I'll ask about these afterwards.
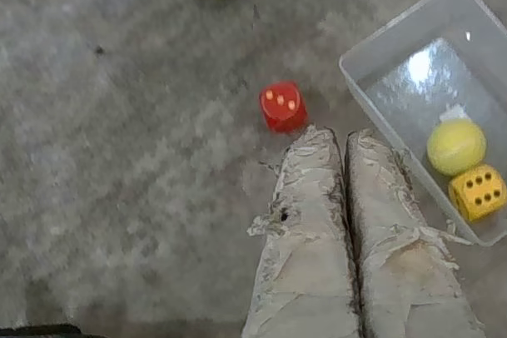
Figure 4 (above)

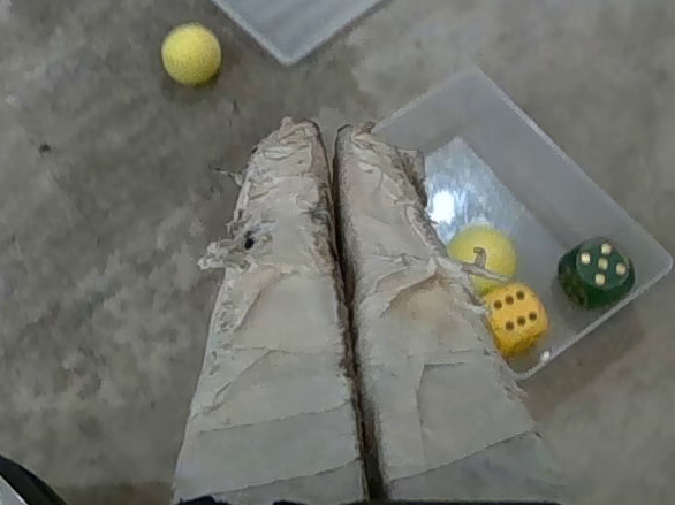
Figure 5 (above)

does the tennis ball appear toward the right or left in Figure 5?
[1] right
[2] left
[2] left
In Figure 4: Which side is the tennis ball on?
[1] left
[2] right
[2] right
